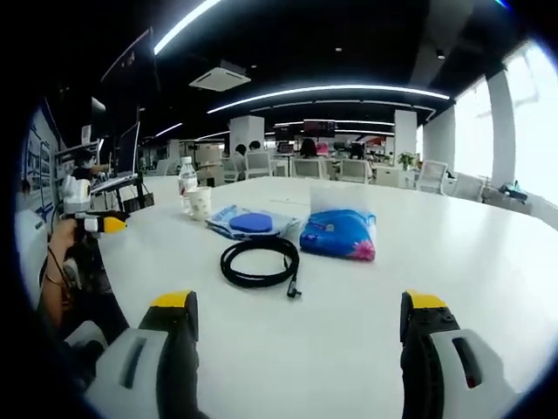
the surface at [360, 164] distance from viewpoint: 9 feet
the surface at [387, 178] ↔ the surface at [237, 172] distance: 9 feet
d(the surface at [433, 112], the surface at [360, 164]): 12 feet
